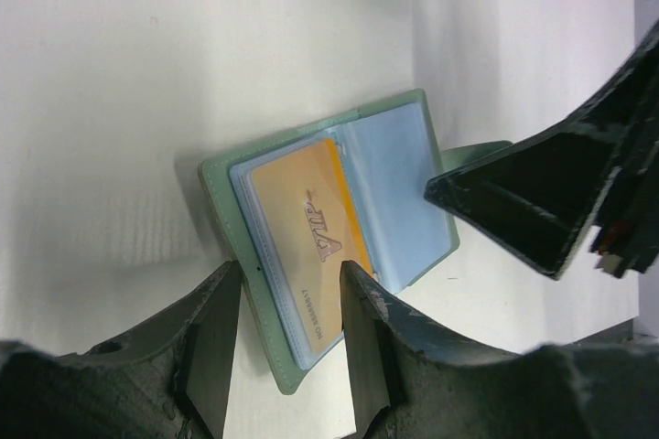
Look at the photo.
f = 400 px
- Fingertips to the gold card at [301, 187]: how far? Answer in a sentence.
- It measures 4.1 centimeters.
